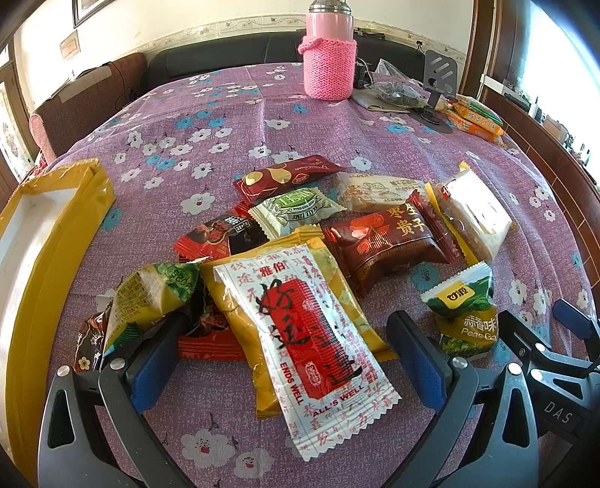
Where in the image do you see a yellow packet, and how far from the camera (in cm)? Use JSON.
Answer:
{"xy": [240, 319], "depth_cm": 8.1}

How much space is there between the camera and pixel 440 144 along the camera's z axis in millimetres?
221

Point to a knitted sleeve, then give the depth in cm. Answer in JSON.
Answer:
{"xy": [330, 56], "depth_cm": 22.9}

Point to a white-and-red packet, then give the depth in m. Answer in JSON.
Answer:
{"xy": [308, 338], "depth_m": 0.065}

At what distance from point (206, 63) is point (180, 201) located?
4.577 ft

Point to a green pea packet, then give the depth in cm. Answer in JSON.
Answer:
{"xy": [465, 315], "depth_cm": 8.4}

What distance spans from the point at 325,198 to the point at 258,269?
8.1 centimetres

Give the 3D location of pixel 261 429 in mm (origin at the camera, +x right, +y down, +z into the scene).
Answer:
(-12, 81, 79)

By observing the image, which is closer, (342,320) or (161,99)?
(342,320)

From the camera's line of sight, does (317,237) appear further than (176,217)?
No

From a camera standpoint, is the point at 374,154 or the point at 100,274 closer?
the point at 100,274

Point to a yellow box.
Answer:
[49,240]

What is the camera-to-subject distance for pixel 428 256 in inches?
4.23

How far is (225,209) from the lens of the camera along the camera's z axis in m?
0.154

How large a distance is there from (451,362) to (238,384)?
9.1 centimetres

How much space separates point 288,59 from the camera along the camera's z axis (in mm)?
977

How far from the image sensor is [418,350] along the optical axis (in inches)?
2.89

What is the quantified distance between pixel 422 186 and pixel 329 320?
15.1 centimetres

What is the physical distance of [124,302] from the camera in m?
0.074

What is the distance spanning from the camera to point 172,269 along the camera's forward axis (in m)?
0.086

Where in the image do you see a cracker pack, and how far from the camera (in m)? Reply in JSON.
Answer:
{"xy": [472, 214], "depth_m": 0.123}

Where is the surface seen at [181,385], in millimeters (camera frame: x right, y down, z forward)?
(-52, 67, 88)

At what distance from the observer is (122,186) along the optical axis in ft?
0.577
